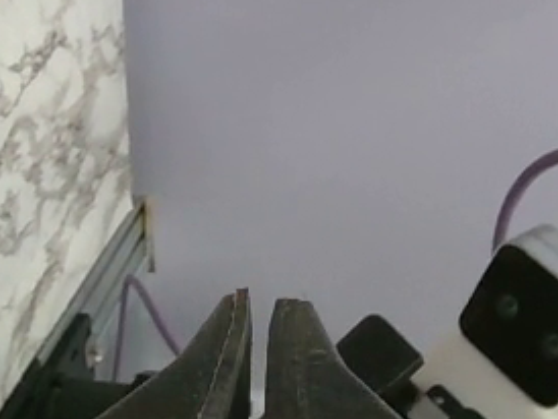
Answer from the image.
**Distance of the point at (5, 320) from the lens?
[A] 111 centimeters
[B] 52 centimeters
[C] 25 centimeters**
B

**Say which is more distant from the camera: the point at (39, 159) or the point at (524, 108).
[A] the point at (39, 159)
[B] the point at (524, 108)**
B

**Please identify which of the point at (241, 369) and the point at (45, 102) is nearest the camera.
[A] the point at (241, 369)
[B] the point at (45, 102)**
A

